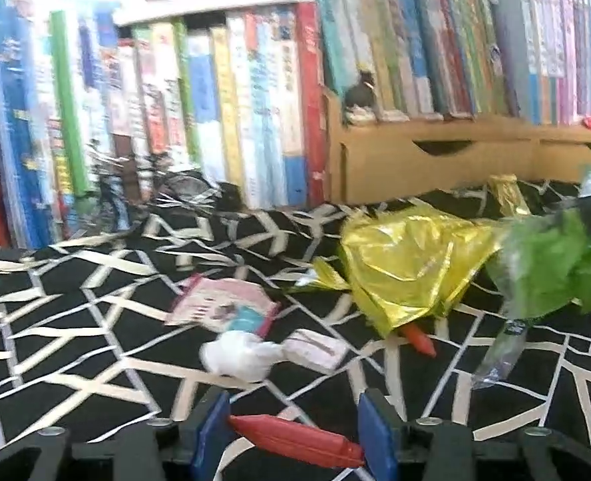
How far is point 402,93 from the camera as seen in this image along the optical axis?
570 millimetres

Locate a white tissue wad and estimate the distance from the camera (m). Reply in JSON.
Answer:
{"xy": [238, 357], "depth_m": 0.318}

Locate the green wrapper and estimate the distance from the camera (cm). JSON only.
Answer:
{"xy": [554, 274], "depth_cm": 18.6}

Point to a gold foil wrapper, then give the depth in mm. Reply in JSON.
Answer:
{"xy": [408, 267], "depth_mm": 399}

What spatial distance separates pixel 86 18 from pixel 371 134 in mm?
326

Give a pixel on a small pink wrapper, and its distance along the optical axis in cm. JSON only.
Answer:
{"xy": [210, 302], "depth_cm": 37.9}

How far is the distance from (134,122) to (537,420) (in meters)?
0.466

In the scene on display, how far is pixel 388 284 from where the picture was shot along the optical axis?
15.32 inches

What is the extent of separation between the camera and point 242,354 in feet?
1.042

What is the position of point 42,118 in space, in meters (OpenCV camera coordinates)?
(-0.261, -0.131, 0.459)

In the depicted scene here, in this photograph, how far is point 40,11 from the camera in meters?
0.411

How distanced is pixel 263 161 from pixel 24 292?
11.60 inches

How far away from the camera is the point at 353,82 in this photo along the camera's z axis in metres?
0.535

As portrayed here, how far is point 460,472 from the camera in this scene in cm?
7.6

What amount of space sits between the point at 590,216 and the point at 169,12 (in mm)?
436

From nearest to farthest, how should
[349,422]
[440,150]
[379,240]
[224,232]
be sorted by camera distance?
[349,422] → [379,240] → [224,232] → [440,150]

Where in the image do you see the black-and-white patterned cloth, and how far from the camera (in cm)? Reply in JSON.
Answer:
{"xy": [35, 367], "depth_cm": 33.8}

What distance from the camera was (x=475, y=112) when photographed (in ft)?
1.952

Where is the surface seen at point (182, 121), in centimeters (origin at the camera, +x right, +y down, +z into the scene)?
(-12.3, -13.0, 52.3)

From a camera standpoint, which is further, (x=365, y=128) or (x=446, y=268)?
(x=365, y=128)

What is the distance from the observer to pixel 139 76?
1.596 ft

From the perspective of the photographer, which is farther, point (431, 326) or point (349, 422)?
point (431, 326)
